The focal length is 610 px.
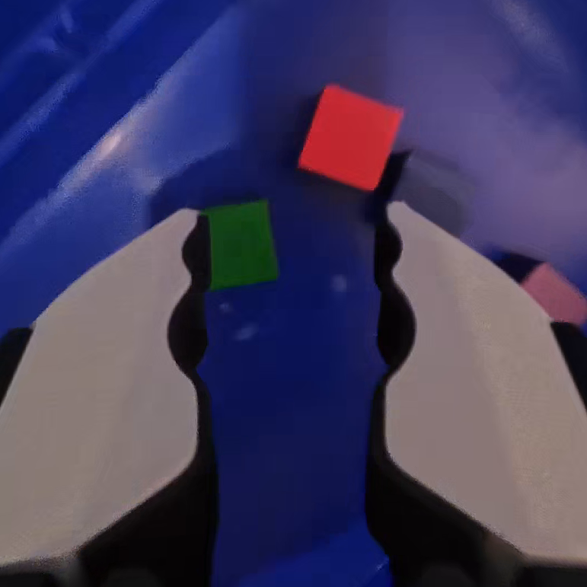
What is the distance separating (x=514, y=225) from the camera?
0.710 feet

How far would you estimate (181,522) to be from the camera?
75 mm

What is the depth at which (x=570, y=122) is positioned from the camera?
0.208 metres

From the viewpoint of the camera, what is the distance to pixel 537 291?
19.5 centimetres

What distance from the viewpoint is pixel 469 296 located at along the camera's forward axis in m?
0.101

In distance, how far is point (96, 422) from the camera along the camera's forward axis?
8.0 cm

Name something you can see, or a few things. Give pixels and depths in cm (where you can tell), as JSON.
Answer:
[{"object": "red cube", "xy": [350, 136], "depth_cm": 18.2}, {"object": "green cube", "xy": [240, 244], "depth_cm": 18.7}, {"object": "pink cube", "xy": [556, 293]}, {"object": "blue bin", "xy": [57, 24], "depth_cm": 12.7}]

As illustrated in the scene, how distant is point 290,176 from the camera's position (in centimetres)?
21.0
